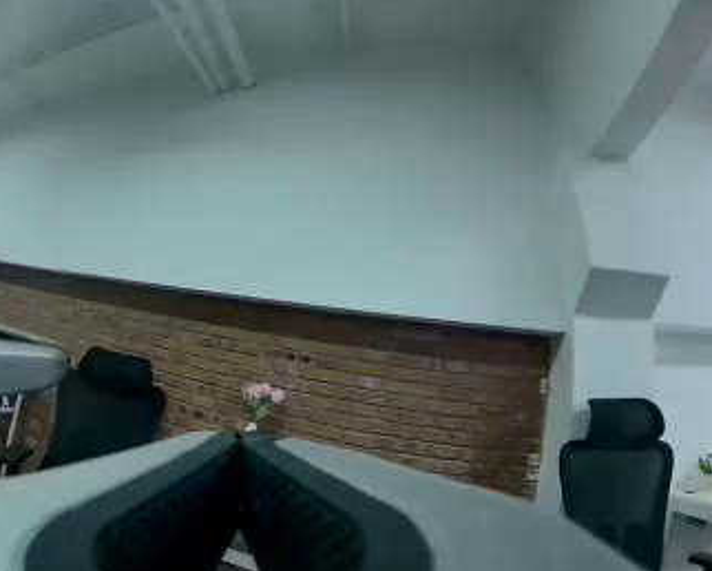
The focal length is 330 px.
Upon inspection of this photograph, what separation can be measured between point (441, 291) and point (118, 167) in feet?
6.847

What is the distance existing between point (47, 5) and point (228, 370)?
2950 millimetres

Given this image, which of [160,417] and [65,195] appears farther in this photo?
[65,195]

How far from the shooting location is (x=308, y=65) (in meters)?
1.930

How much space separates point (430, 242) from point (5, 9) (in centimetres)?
349.1

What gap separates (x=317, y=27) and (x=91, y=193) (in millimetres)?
1901

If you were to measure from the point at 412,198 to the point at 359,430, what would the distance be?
1.072 m

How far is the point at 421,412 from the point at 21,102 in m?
4.420

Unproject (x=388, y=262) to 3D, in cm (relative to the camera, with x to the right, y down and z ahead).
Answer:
(14.2, -10.1, 151.3)

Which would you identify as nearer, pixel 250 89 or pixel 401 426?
pixel 401 426

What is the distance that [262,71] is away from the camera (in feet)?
6.331

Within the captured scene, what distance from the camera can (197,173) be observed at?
1692 millimetres

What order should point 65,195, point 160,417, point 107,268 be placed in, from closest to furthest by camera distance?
point 160,417 → point 107,268 → point 65,195

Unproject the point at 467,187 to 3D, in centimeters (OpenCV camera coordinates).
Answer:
(54.8, -45.7, 161.8)

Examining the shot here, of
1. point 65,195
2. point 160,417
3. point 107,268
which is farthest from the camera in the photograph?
point 65,195

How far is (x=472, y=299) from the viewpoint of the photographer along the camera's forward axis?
4.783 feet

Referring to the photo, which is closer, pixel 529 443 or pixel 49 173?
pixel 529 443

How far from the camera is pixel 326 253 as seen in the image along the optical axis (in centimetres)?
152.7

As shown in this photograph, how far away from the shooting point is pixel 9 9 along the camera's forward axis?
44.32 inches

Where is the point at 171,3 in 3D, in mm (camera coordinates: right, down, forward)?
(-915, -1619, 1305)

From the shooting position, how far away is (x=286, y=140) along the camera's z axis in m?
1.735

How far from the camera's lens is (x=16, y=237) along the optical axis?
1596 millimetres

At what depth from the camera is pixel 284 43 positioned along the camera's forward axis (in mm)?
1935
